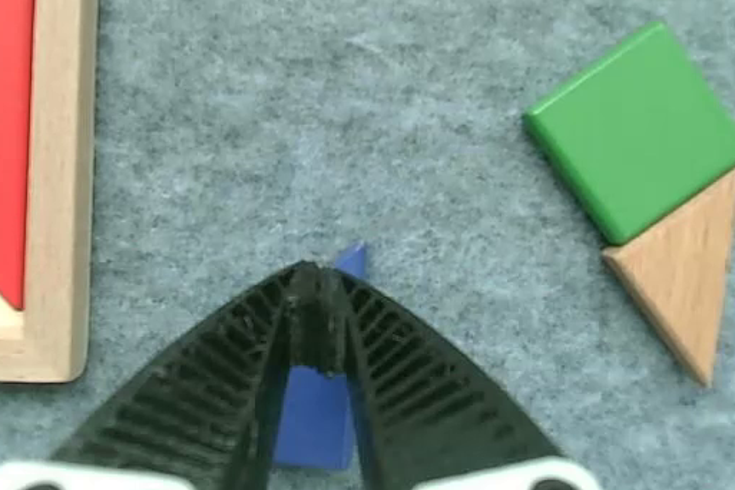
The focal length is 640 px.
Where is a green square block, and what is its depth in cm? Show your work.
Pixel: (638, 133)
Edges: (568, 183), (705, 84)
Size in the image = sqrt((705 - 568)**2 + (183 - 84)**2) = 169 px
Physical size ~ 3.6 cm
Distance = focal length * physical size / size in the image = 640 * 3.6 / 169 = 13.6 cm
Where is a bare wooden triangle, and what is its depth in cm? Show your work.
Pixel: (672, 267)
Edges: (604, 257), (726, 275)
Size in the image = sqrt((726 - 604)**2 + (275 - 257)**2) = 123 px
Physical size ~ 2.5 cm
Distance = focal length * physical size / size in the image = 640 * 2.5 / 123 = 13.0 cm
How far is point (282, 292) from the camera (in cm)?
11.3
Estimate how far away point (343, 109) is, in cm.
14.5
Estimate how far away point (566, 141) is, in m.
0.136
